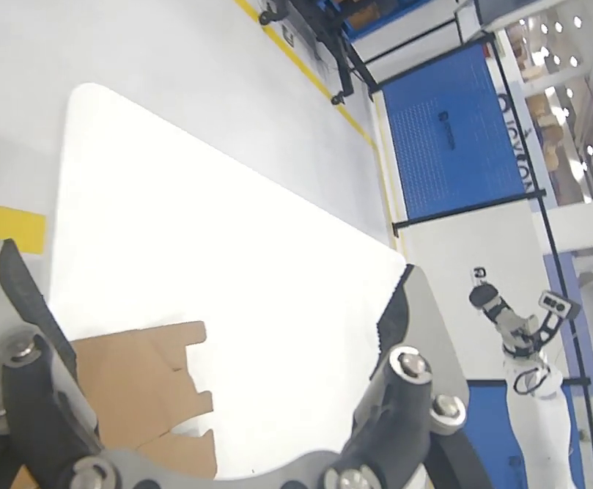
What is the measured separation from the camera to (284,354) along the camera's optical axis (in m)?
0.422

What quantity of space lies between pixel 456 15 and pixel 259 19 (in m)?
1.749

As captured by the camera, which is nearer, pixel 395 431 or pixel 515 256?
pixel 395 431

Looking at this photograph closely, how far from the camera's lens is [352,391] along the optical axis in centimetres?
61.0

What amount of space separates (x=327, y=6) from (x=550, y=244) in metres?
2.464

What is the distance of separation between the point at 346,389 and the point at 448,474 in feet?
1.759

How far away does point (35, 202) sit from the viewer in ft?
2.398

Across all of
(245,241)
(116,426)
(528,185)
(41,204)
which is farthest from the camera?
(528,185)

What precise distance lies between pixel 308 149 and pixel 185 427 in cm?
213.7

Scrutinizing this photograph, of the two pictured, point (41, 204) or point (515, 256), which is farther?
point (515, 256)

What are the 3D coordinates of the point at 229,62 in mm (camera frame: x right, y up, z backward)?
(-312, 868, -1645)

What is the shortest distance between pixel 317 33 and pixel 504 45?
6.624 ft

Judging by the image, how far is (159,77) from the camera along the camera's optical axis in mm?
1198

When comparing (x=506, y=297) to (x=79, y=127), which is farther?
(x=506, y=297)

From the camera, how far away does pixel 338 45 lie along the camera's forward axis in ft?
8.647

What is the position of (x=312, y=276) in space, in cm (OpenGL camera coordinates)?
(2.3, -4.8, -53.5)

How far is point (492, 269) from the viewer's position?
3.174m

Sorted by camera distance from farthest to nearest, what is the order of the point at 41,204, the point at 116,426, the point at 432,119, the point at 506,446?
the point at 432,119, the point at 506,446, the point at 41,204, the point at 116,426

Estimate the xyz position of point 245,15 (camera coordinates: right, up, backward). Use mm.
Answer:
(-270, 1245, -1875)

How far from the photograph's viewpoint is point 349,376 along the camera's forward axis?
60.3 centimetres

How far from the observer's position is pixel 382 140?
12.781ft

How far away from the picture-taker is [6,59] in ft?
2.366

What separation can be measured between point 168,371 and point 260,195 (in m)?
0.247
